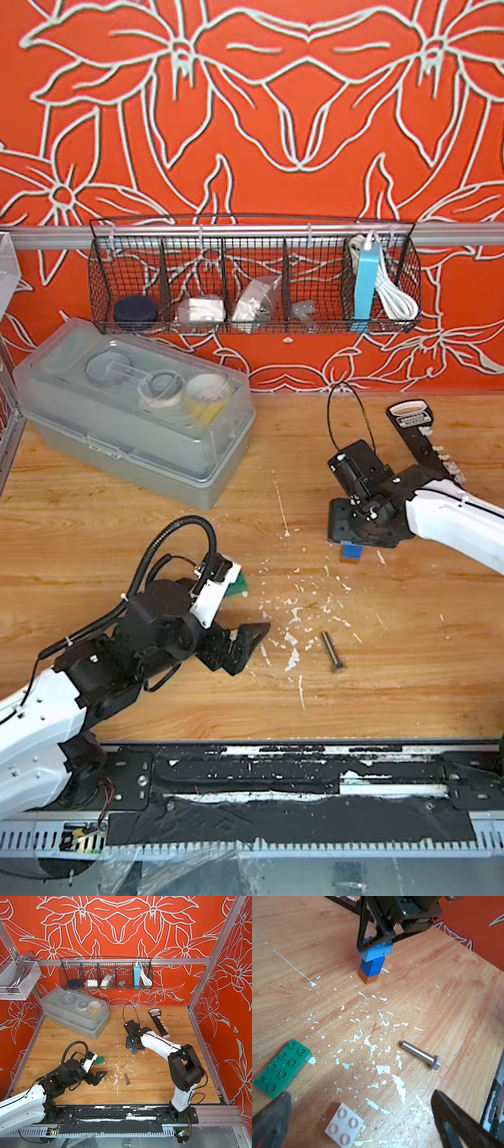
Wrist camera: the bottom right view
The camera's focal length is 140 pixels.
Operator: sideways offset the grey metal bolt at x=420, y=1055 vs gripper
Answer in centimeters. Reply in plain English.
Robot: The sideways correction needed to align the end effector with the grey metal bolt at x=420, y=1055 is 10.1 cm to the right.
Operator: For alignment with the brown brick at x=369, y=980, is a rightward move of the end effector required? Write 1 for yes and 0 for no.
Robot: 1
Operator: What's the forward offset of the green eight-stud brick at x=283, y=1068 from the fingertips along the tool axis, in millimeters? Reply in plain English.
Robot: The fingertips would come level with the green eight-stud brick at x=283, y=1068 after a forward move of 69 mm.
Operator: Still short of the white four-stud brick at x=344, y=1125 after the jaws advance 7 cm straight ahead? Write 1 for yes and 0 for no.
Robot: 0
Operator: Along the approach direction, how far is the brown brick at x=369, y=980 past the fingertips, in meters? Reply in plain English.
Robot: The forward distance from the fingertips along the approach axis to the brown brick at x=369, y=980 is 0.243 m.
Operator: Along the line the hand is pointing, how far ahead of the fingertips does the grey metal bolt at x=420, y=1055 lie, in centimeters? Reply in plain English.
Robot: The gripper's remaining advance to be level with the grey metal bolt at x=420, y=1055 is 11.9 cm.
